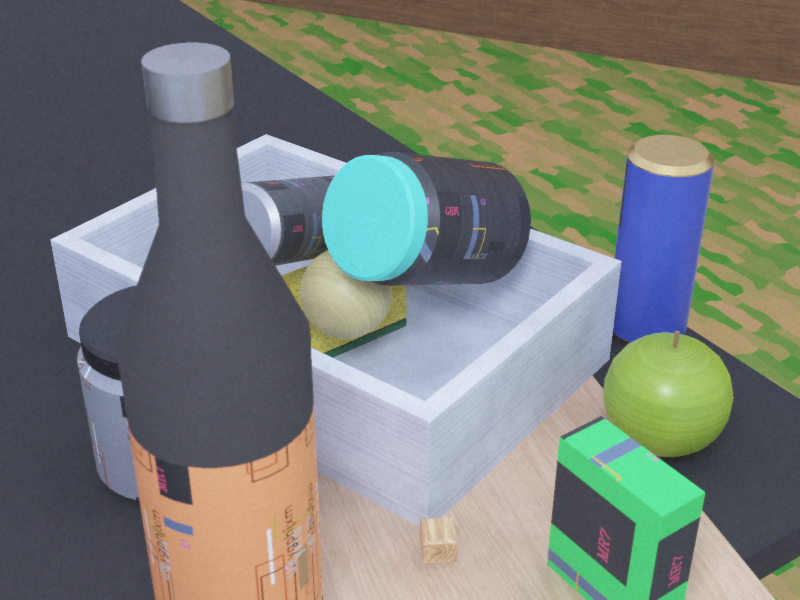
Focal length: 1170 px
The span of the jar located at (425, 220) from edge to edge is 2.9 inches.
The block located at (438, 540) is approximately 0.7 inches in width.
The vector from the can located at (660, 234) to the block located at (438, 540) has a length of 9.8 inches.
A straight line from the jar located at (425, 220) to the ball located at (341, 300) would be 3.3 inches long.
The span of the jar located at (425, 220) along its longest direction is 5.1 inches.
